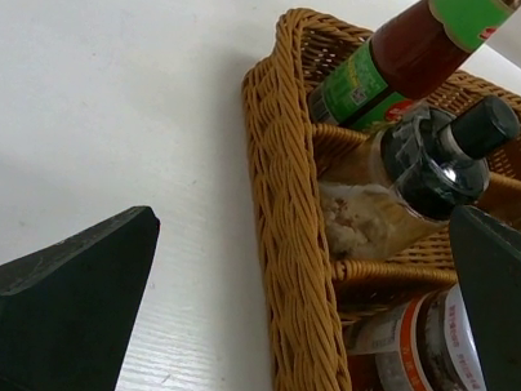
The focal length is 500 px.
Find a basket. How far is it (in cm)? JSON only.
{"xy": [316, 296], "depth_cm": 23.5}
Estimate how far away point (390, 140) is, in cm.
25.7
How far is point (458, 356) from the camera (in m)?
0.22
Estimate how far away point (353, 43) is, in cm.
36.9
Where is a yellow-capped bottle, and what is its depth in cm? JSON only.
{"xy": [417, 50], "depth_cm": 28.8}
